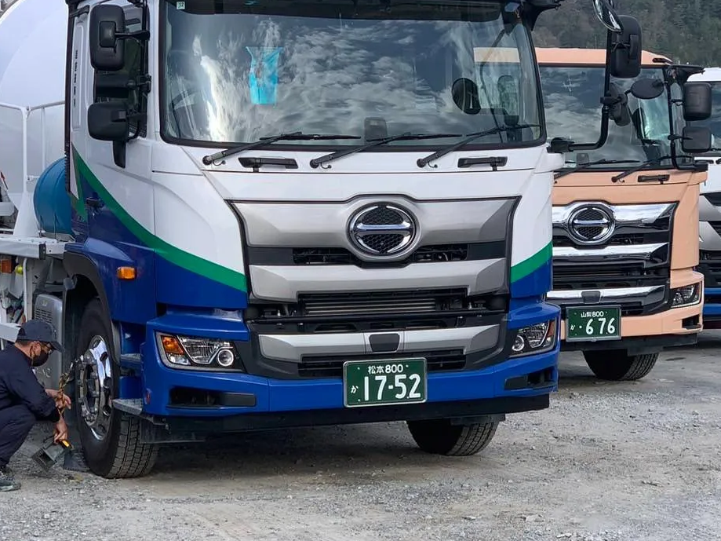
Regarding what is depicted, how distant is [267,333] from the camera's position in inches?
299

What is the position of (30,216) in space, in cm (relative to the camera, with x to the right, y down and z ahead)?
(-226, -37, 1017)

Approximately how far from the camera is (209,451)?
9376 mm

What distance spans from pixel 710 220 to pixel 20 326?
21.5 ft

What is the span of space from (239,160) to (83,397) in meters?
2.02

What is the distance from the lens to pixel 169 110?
7.55 metres

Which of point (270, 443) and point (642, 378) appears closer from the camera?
point (270, 443)

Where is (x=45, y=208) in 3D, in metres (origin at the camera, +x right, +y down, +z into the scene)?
(-2.07, -0.41, 9.74)

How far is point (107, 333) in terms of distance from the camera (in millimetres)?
8165

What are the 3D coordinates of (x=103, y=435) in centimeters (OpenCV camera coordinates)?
(-144, 92, 837)

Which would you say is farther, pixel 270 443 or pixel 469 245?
pixel 270 443

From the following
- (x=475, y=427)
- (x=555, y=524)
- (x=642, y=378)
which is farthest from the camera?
(x=642, y=378)

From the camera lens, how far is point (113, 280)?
313 inches

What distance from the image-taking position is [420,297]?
780cm

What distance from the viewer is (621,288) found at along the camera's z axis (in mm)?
11395

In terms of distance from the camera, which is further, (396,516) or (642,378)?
(642,378)

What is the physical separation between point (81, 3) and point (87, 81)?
2.10 feet

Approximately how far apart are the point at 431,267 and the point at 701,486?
1.97m

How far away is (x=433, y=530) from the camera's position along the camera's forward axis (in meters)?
7.16

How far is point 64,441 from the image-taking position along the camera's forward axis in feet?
27.9

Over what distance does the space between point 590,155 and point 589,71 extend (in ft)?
2.84

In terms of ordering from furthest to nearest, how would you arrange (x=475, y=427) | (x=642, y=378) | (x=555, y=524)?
(x=642, y=378), (x=475, y=427), (x=555, y=524)

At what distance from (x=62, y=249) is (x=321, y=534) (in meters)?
2.82
